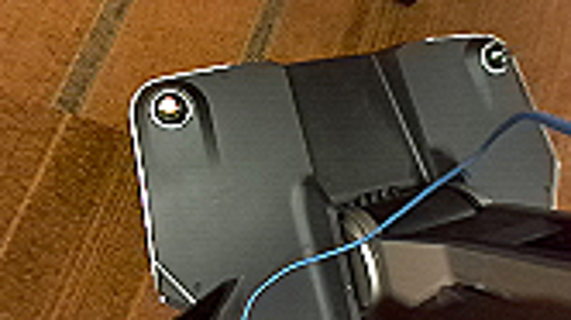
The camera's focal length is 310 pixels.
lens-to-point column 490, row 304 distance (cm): 19.0
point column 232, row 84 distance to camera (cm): 44.8
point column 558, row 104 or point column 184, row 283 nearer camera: point column 184, row 283
